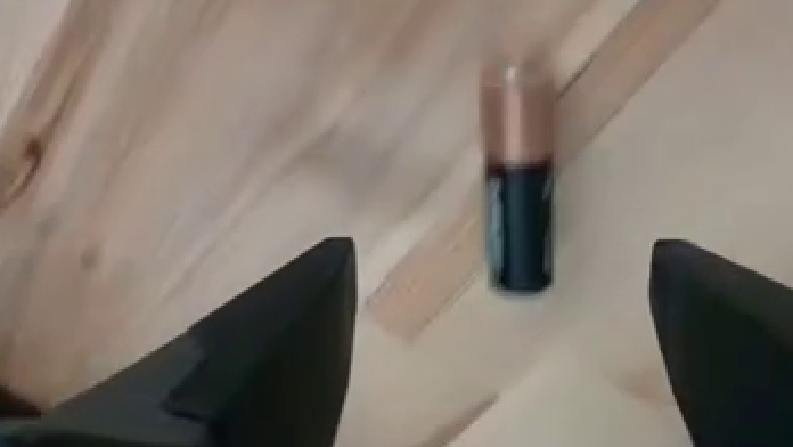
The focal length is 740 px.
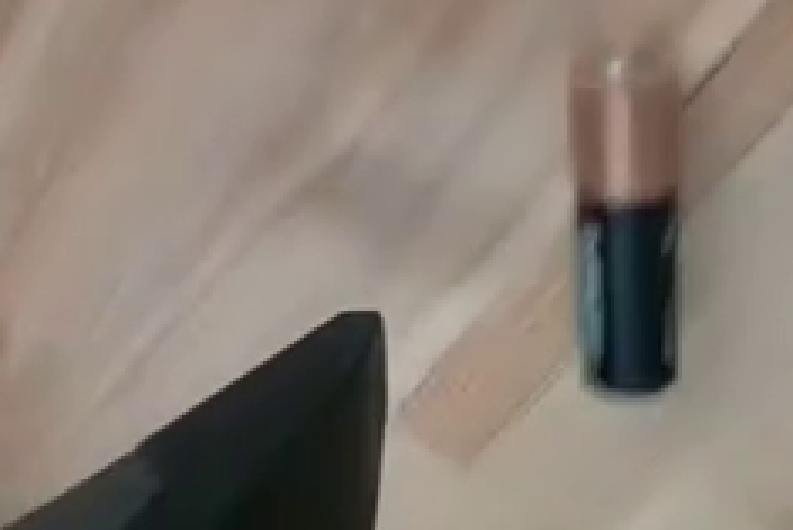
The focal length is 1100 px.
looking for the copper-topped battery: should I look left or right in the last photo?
Right
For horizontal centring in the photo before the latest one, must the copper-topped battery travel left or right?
Left
